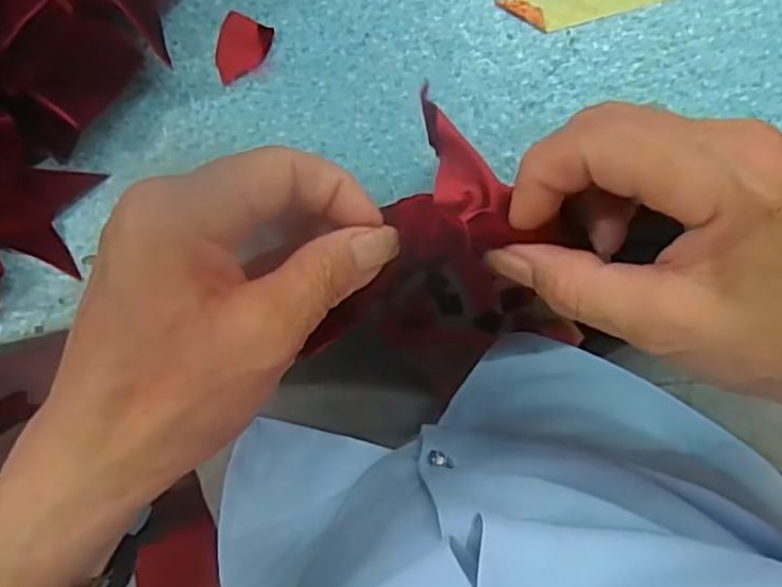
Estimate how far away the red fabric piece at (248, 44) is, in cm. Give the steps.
Endpoints: (254, 19), (223, 85)
Physical size ≈ 2.9 cm
Apparent size = sqrt((254 - 223)^2 + (85 - 19)^2) = 73 px
Focal length ≈ 660 px
Distance from the camera = focal length * physical size / apparent size = 660 * 2.9 / 73 = 26.2 cm
